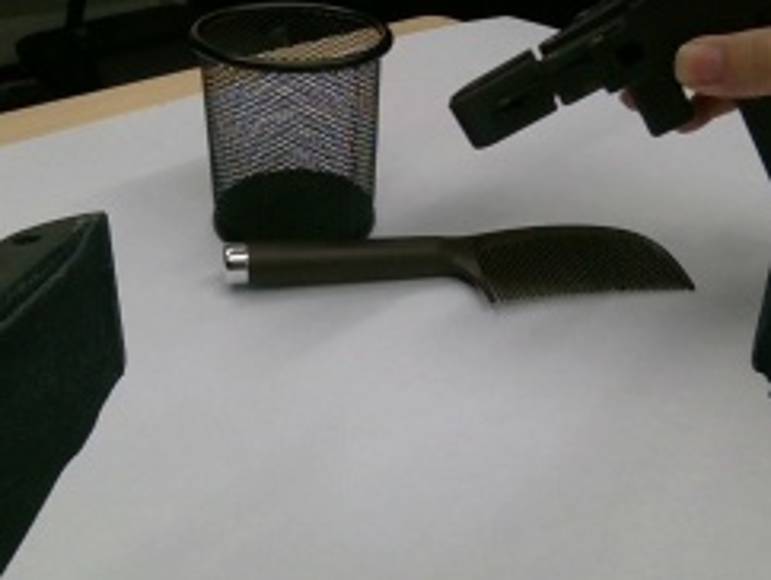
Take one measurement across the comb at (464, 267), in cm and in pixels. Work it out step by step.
Actual size ≈ 21.2 cm
Edges: (235, 280), (671, 257)
Size in pixels = √((671 - 235)² + (280 - 257)²) = 437 px
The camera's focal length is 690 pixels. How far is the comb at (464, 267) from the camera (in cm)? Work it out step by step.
Depth = focal length × actual size / size in pixels = 690 × 21.2 / 437 = 33.5 cm
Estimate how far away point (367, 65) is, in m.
0.292
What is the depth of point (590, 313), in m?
0.311
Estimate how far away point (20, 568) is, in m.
0.198
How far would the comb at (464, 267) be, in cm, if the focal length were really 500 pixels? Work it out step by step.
Depth = focal length × actual size / size in pixels = 500 × 21.2 / 437 = 24.3 cm
